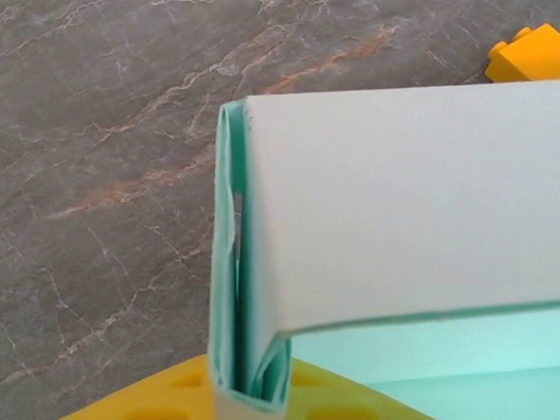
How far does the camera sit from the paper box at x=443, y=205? About 2.1 in.
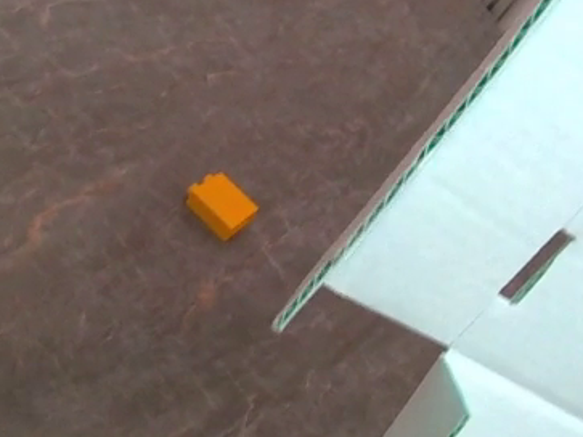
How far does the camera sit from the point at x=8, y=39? About 17.7 in.
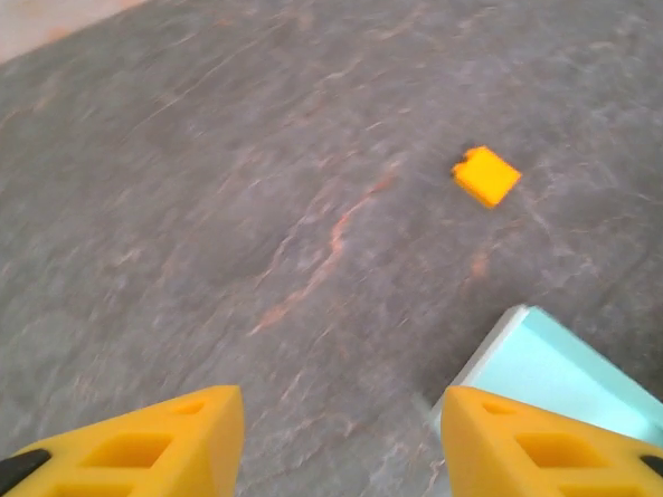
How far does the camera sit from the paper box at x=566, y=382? About 12.7 in.
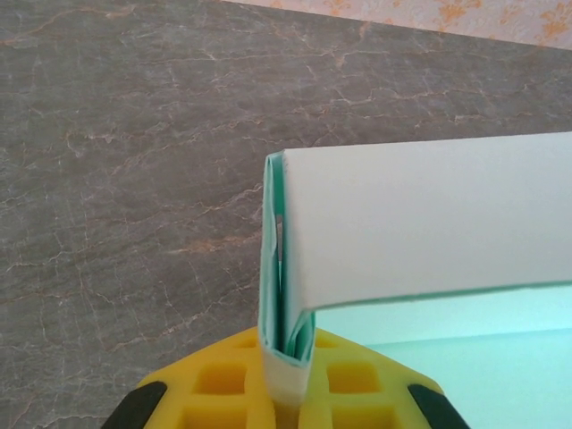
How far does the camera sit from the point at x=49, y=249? About 9.2 in.
